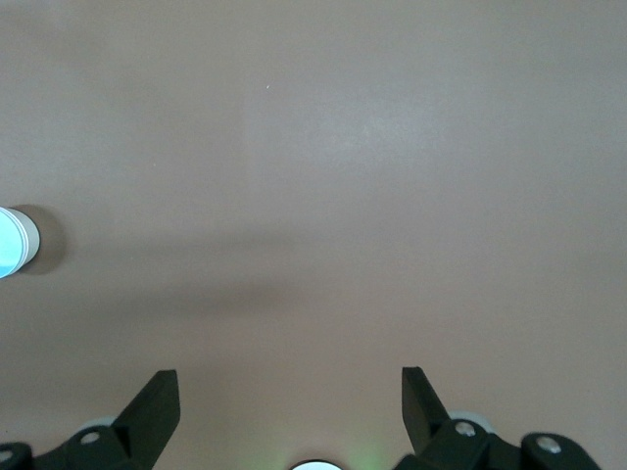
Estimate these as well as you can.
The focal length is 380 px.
Need depth of point (452,146) from the camera. Use millimetres. Digits only.
634
is point (136,426) further away than 260 millimeters from cam
No.
Measure point (469,336) to point (383,119), straight line. Use millimetres. Digits only.
417
Guess how far point (383,119) is from the lens. Use millimetres. Digits only.
626
Point (362,263) is how far from point (497,192)? Use millimetres. Digits only.
260
camera to point (245,116) distance pls
Use millimetres. Digits only.
622
For this image, determine the depth of point (362,263). Use millimetres. Digits only.
665
